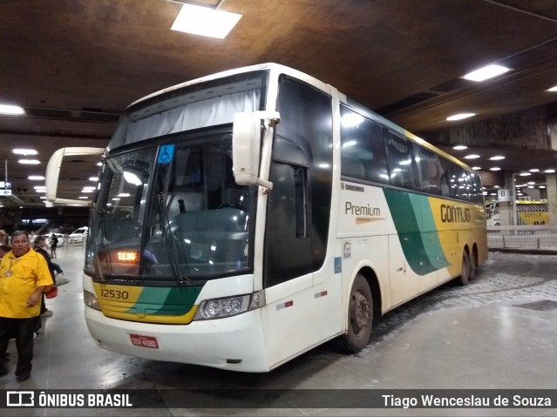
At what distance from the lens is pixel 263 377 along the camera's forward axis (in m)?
4.66

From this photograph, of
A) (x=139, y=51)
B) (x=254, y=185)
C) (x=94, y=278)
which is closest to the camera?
(x=254, y=185)

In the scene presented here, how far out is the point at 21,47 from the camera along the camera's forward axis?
7126mm

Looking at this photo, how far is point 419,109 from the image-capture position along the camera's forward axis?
11901 mm

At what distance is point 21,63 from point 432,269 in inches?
377

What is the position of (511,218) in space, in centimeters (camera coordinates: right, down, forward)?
(1744, 72, 2893)

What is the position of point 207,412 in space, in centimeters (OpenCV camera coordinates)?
(-71, 201, 382)

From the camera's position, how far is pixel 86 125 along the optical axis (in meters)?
12.3

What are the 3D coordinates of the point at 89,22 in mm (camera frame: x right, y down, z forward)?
(-3114, -3071, 6363)

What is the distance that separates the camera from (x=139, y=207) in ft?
13.4

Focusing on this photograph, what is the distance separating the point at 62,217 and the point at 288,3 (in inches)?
2526

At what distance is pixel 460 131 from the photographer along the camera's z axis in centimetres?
1522

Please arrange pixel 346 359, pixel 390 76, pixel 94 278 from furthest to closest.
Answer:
pixel 390 76 > pixel 346 359 > pixel 94 278

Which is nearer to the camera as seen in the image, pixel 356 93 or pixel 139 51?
pixel 139 51

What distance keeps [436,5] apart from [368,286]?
4572mm

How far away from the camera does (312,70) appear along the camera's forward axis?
871cm

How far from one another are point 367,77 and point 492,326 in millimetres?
5929

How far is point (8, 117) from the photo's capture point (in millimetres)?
11086

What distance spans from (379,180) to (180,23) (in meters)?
4.23

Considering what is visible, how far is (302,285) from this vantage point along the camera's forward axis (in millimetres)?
4113

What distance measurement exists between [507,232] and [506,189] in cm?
556

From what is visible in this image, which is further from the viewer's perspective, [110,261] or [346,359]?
[346,359]
